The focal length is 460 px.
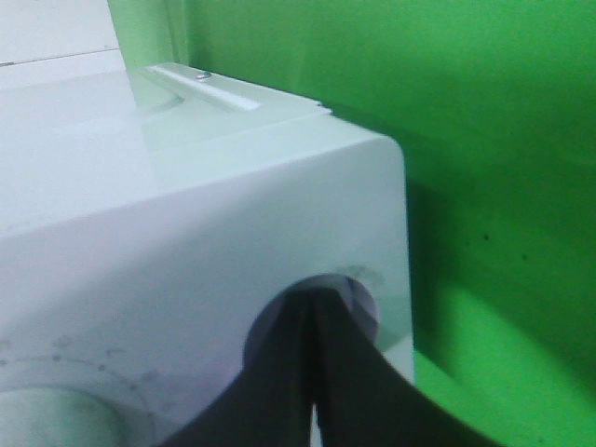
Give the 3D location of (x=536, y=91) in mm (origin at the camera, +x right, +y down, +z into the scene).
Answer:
(46, -22, 91)

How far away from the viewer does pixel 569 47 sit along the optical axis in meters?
0.083

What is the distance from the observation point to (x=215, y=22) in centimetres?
25.8

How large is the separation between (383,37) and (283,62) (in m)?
0.069

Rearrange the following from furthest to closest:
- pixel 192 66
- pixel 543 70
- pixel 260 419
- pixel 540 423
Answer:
pixel 192 66, pixel 540 423, pixel 543 70, pixel 260 419

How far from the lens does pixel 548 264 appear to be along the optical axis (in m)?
0.098

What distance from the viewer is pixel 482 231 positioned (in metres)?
0.113

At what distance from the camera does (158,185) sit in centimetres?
9.0

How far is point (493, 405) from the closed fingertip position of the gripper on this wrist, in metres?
0.058

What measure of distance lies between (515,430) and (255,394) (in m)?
0.085

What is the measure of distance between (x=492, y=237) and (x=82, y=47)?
2.329 ft

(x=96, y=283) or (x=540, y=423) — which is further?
(x=540, y=423)

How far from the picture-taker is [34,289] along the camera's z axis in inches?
3.15

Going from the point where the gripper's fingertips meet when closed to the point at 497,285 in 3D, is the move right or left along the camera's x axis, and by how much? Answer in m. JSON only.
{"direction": "right", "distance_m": 0.048}

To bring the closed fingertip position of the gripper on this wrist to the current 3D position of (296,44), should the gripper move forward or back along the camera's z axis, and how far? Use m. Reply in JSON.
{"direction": "forward", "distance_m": 0.056}

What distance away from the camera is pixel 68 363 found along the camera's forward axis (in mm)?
86

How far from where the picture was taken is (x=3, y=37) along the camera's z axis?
0.636 meters

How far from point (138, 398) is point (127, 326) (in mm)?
16

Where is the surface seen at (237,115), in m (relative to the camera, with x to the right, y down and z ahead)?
(-0.019, -0.028, 0.145)

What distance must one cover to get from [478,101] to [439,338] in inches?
2.88

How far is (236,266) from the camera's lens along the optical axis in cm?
9.4

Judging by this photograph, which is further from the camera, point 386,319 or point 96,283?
point 386,319

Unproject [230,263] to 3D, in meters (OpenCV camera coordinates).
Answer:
(-0.014, 0.011, 0.093)

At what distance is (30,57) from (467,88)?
27.90 inches

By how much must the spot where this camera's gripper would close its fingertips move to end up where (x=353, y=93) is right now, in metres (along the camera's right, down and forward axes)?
(0.017, -0.067, 0.028)

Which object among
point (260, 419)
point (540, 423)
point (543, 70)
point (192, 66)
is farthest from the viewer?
point (192, 66)

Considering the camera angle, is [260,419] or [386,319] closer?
[260,419]
